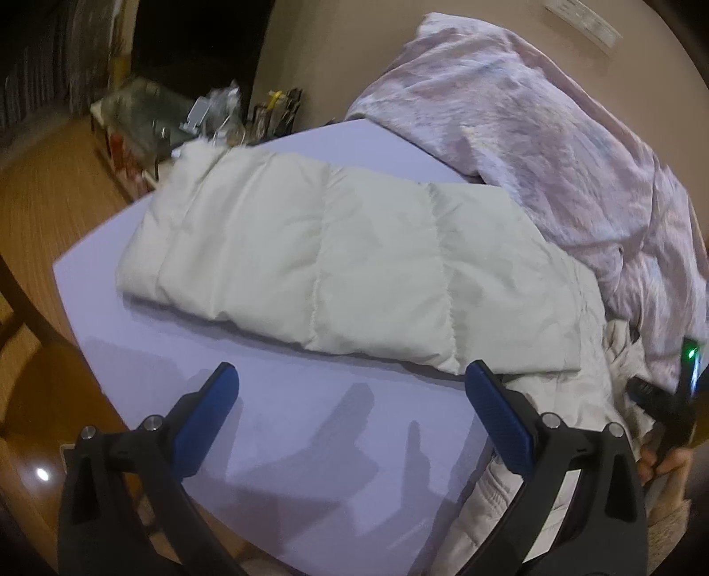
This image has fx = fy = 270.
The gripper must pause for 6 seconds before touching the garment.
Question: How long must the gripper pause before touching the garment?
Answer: The gripper must pause for 6 seconds.

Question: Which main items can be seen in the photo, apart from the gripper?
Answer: Quilted jacket, table, soft fabric, cluttered shelf, hand

Question: Distance of the cluttered low shelf at (x=186, y=119) from the lens?
Answer: 50.1 cm

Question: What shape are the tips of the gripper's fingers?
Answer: The fingertips are elongated pads with rounded ends.

Question: Check if the pale pink fluffy blanket at (x=553, y=132) is closer to camera than the lavender table at (x=275, y=425).
Answer: no

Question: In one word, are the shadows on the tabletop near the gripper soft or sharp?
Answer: Soft

